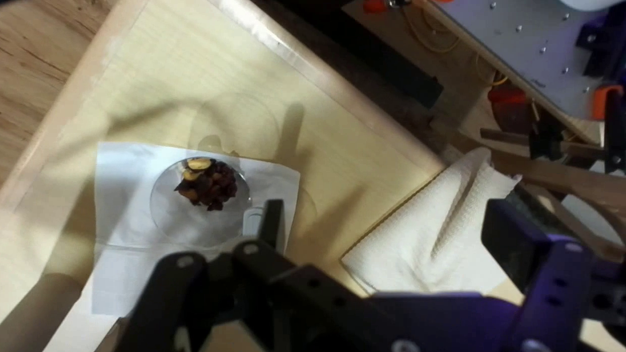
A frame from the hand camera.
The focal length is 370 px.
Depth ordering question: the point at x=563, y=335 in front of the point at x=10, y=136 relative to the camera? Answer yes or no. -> Yes.
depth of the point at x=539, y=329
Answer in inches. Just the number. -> 3
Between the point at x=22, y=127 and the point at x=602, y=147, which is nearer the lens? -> point at x=602, y=147
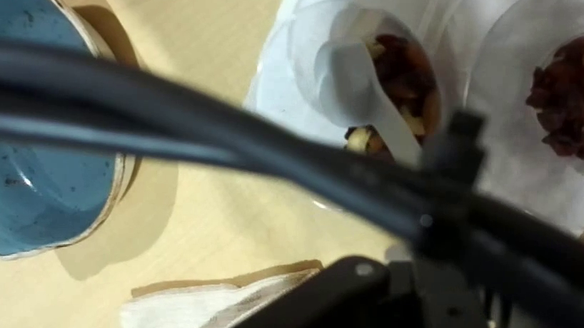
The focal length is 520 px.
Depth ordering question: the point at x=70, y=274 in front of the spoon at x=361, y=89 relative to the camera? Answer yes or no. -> No.
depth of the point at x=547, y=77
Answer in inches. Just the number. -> 9
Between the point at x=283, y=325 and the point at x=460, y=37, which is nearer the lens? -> point at x=283, y=325
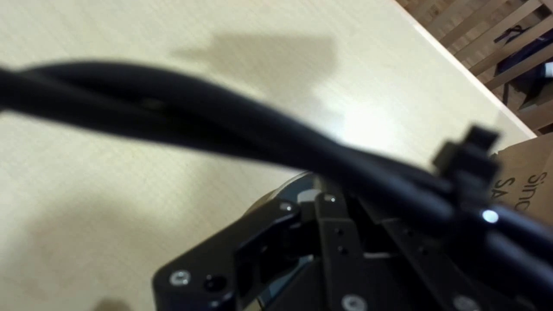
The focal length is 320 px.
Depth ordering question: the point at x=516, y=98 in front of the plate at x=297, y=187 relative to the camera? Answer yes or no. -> No.
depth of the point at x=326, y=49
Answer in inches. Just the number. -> 18
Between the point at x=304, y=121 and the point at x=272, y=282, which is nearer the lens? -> point at x=272, y=282
